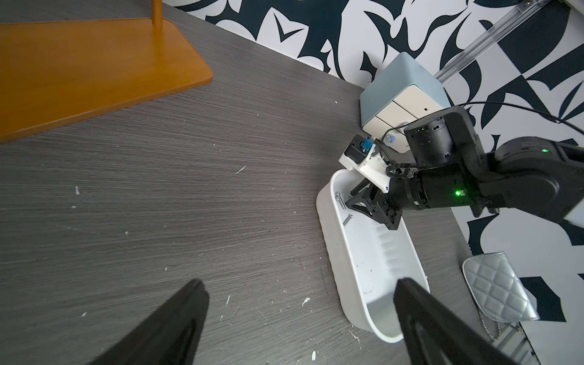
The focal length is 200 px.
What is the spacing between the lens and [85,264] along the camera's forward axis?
0.677 feet

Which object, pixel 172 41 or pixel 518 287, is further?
pixel 518 287

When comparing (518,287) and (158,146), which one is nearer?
(158,146)

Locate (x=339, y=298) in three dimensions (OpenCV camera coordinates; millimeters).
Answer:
(70, 183, 326)

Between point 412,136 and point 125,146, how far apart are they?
0.37 m

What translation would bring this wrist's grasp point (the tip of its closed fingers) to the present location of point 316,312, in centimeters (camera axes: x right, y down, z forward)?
(3.0, 13.8, 20.7)

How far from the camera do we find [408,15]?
56.3 centimetres

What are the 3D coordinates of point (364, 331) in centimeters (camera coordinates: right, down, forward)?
(10.9, 23.3, 32.6)

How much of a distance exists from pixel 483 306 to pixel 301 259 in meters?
0.50

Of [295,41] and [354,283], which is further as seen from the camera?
[295,41]

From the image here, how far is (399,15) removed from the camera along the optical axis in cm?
55.7

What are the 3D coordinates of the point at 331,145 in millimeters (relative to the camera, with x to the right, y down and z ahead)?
(83, -67, 480)

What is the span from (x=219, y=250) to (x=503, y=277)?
635 mm

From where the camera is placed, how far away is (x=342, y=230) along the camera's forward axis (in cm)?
31.4

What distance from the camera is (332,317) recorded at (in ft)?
1.02

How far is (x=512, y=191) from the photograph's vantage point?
0.21m

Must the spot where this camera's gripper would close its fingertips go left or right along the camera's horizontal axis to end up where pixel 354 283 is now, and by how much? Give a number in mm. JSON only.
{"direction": "right", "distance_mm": 83}

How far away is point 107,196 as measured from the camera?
23.7 centimetres

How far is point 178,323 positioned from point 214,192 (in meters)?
0.24

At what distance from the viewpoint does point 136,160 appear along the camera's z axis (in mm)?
267

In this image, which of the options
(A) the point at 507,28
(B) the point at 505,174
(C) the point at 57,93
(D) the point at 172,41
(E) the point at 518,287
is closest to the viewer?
(B) the point at 505,174

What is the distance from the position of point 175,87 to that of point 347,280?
15.33 inches

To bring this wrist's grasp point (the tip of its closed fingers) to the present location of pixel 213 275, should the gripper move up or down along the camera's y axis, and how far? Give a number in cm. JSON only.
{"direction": "down", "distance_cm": 6.6}

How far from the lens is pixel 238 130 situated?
0.37 m

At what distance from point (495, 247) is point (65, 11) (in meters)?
1.08

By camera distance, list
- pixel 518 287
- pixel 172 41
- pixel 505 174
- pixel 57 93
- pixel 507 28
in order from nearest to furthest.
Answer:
pixel 505 174
pixel 57 93
pixel 172 41
pixel 518 287
pixel 507 28

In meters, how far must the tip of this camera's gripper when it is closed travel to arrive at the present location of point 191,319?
0.04
